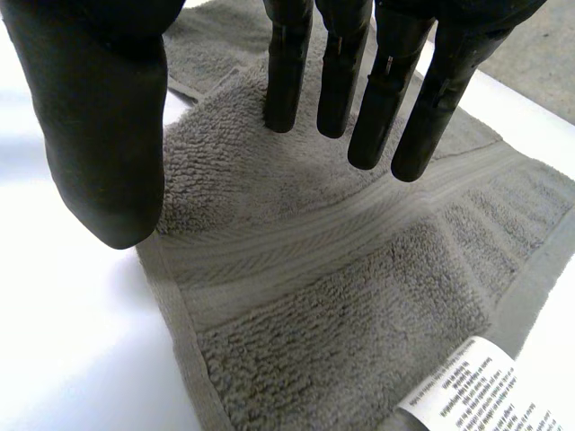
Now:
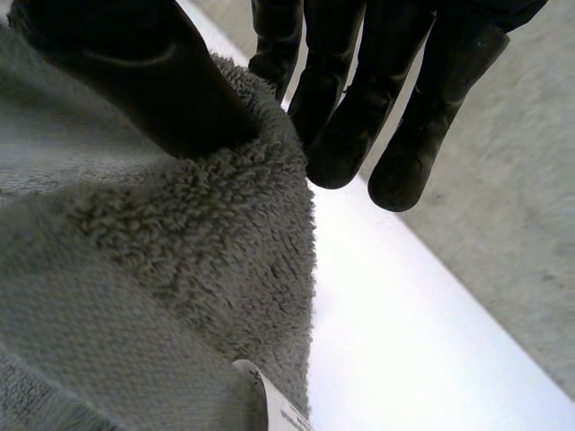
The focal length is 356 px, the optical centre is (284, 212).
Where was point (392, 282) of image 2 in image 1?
out of view
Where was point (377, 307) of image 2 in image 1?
out of view
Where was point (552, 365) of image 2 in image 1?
out of view
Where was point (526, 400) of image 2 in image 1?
out of view
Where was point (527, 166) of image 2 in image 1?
out of view
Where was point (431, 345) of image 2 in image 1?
out of view
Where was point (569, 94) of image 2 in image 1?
out of view
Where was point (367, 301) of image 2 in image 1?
out of view
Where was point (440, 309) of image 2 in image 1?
out of view
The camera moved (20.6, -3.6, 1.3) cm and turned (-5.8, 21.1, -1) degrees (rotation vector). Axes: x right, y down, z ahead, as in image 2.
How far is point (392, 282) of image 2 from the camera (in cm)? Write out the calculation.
Match in image 1: out of view, so can't triangulate
Estimated depth ~ 52.1 cm
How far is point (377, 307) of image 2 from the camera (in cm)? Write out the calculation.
Match in image 1: out of view, so can't triangulate
Estimated depth ~ 46.8 cm
